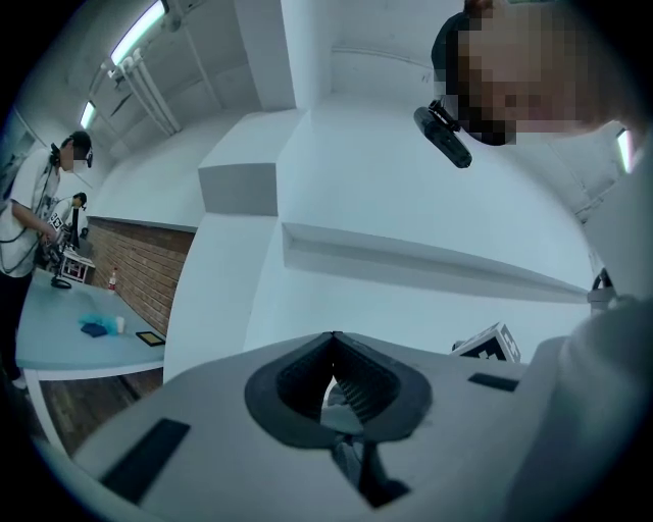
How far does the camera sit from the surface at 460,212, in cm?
60.2 cm.
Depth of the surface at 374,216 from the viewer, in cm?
59.1 cm.
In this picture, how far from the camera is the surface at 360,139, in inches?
30.4 in.
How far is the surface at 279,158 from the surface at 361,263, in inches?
21.5 in.
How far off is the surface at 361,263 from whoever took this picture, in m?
0.694 m.
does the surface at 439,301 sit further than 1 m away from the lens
No.
